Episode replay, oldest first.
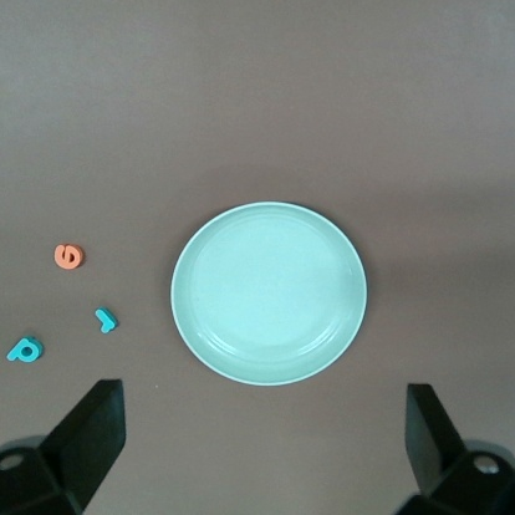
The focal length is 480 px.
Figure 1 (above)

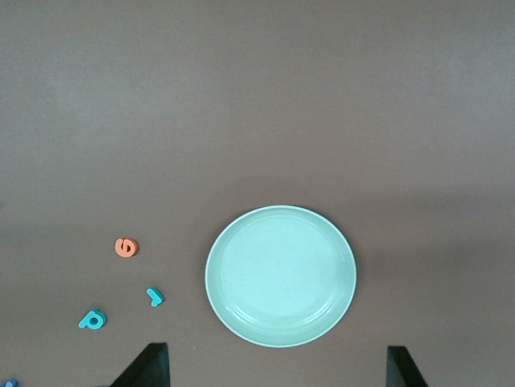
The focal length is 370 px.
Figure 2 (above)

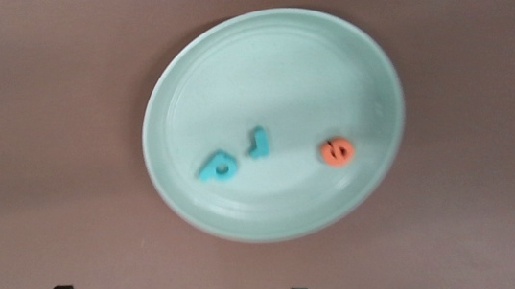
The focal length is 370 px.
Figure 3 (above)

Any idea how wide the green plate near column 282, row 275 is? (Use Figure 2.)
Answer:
about 7.8 inches
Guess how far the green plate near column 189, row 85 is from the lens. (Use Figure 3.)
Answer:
about 10.9 inches
